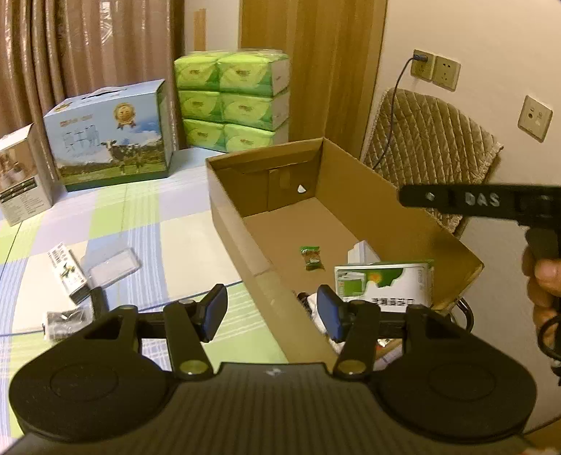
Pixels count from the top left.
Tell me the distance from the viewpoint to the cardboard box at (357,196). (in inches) 16.7 in
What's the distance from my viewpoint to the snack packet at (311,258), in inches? 15.9 in
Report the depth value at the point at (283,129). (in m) 0.612 m
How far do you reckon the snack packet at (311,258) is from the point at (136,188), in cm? 40.2 cm
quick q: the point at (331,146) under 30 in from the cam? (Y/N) Y
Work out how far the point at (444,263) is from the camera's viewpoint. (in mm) 298 mm
